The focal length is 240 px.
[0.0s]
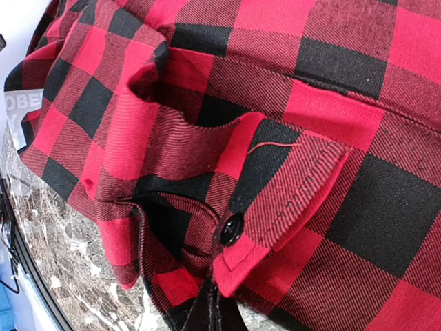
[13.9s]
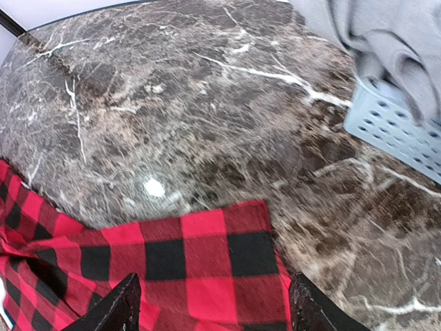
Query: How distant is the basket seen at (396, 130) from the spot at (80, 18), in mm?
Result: 556 mm
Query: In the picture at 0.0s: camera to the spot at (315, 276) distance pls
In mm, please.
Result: 83 mm
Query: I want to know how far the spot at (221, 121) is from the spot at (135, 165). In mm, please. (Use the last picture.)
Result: 100 mm
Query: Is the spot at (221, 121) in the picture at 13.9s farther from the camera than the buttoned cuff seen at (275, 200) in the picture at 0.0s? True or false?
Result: true
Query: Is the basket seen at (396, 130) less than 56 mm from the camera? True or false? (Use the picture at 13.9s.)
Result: false
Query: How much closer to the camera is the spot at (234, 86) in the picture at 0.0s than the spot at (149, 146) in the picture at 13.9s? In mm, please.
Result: 140 mm
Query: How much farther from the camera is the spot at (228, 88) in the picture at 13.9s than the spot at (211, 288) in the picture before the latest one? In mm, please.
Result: 156 mm
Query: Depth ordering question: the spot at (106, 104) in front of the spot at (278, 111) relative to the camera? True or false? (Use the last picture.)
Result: false
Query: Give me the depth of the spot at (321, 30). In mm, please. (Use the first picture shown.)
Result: 89 mm
